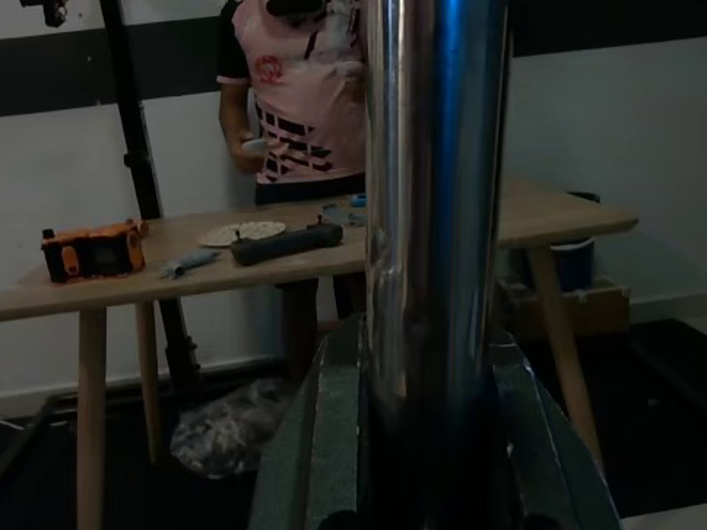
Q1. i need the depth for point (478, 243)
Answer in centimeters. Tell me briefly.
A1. In camera coordinates, point (478, 243) has a depth of 6.8 cm.

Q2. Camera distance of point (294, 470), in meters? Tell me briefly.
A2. The distance between the lens and point (294, 470) is 0.069 m.

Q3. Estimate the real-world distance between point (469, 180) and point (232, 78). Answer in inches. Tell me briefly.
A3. A straight line from point (469, 180) to point (232, 78) would be 58.3 in long.

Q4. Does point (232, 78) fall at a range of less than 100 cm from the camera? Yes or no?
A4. no

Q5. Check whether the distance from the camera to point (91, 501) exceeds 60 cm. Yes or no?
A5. yes

